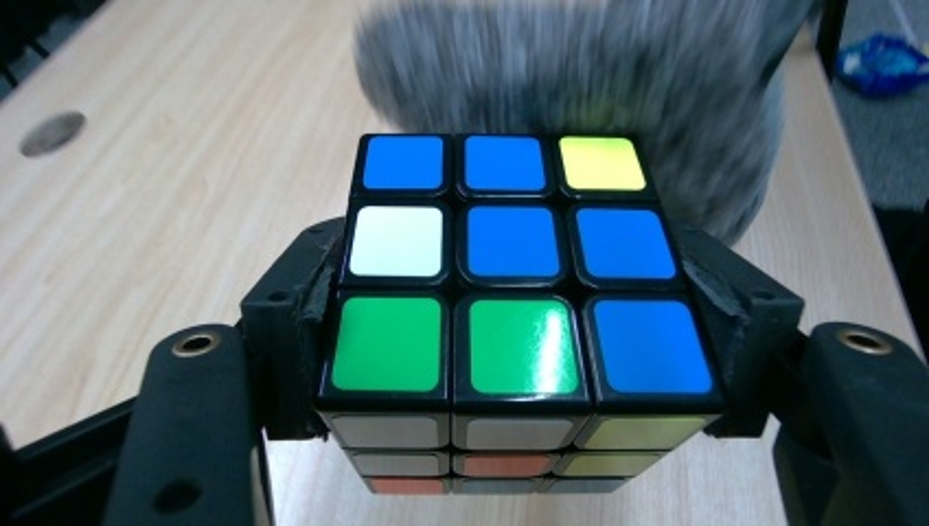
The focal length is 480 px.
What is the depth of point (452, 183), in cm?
9.1
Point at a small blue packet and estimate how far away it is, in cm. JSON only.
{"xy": [881, 66], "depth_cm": 116.5}
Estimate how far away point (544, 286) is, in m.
0.08
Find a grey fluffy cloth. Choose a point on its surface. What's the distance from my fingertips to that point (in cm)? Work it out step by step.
Where the fingertips would meet: pixel (507, 271), depth ≈ 11.2 cm
Grey fluffy cloth: pixel (654, 71), depth ≈ 9.4 cm
Ahead = object depth - fingertip depth = 9.4 - 11.2 = -1.8 cm
Right of the fingertips ≈ 2.8 cm
Down from the fingertips ≈ -4.0 cm
Distance = √(ahead² + right² + down²) = √((-1.8)² + 2.8² + (-4.0)²) = 5.2 cm
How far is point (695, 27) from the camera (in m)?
0.09
